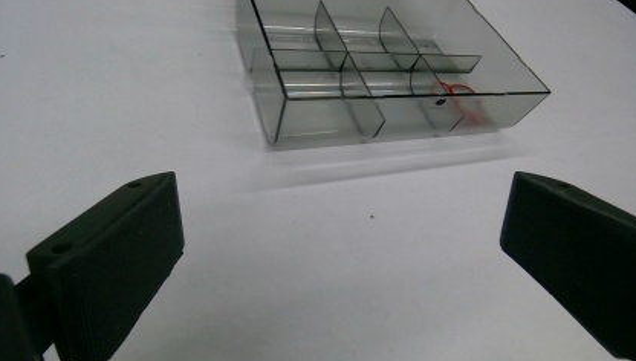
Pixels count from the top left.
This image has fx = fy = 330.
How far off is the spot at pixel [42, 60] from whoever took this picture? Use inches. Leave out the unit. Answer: 7.2
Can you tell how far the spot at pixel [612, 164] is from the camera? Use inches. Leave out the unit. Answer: 10.5
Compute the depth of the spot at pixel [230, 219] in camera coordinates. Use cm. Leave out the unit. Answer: 15.8
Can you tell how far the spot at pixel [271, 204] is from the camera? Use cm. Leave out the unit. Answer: 16.8
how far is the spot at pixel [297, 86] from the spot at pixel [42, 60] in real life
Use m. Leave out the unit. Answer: 0.143
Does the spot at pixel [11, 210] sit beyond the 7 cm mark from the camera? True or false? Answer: True.
